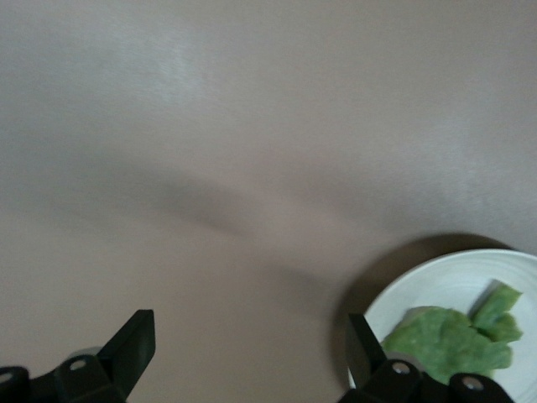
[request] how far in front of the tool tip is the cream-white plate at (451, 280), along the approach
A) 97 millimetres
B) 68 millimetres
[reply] A
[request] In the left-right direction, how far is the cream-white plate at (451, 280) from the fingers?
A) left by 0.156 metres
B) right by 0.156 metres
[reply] B
